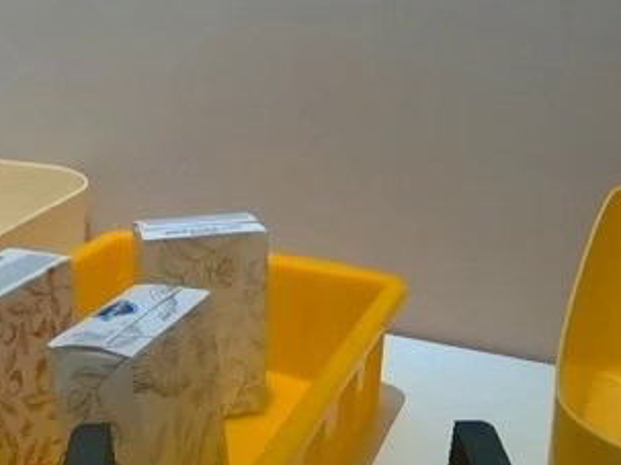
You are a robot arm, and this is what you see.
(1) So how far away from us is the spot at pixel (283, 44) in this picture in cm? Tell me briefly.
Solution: Looks like 49.9 cm.
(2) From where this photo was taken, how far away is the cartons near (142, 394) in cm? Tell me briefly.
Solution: The cartons near (142, 394) sits about 26.2 cm away.
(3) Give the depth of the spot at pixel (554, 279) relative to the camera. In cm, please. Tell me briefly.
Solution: It's 49.2 cm away.
